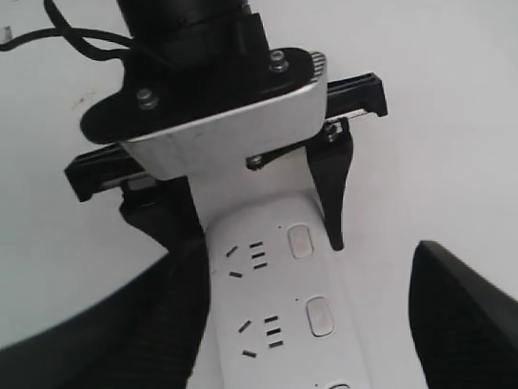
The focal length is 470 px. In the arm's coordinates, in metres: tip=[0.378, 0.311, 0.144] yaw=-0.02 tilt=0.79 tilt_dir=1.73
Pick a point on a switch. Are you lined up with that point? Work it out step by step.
Switch: pixel (318, 309)
Where the gripper would land if lowered vertically: (344, 338)
Error right in the image ≈ -0.013 m
Error up in the image ≈ 0.014 m
Image right, in the arm's axes = (cos(yaw), sin(yaw)) = (cos(-0.02), sin(-0.02)) = (1.000, -0.020)
Image up, in the arm's axes = (-sin(yaw), cos(yaw)) = (0.020, 1.000)
Move = error right · image right + error up · image up = -0.013 · (1.000, -0.020) + 0.014 · (0.020, 1.000) = (-0.013, 0.014) m
Goal = tip + move = (0.378, 0.311) + (-0.013, 0.014) = (0.365, 0.325) m
Distance to move = √((-0.013)² + 0.014²) = 0.019 m
Lined up (within 0.02 m)? 0.019 < 0.02, so yes
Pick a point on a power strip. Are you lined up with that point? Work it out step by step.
Power strip: pixel (290, 352)
Where the gripper would land if lowered vertically: (344, 338)
Error right in the image ≈ -0.027 m
Error up in the image ≈ -0.008 m
Image right, in the arm's axes = (cos(yaw), sin(yaw)) = (cos(-0.02), sin(-0.02)) = (1.000, -0.020)
Image up, in the arm's axes = (-sin(yaw), cos(yaw)) = (0.020, 1.000)
Move = error right · image right + error up · image up = -0.027 · (1.000, -0.020) + (-0.008) · (0.020, 1.000) = (-0.027, -0.007) m
Goal = tip + move = (0.378, 0.311) + (-0.027, -0.007) = (0.351, 0.304) m
Distance to move = √((-0.027)² + (-0.007)²) = 0.028 m
Lined up (within 0.02 m)? 0.028 ≥ 0.02, so no
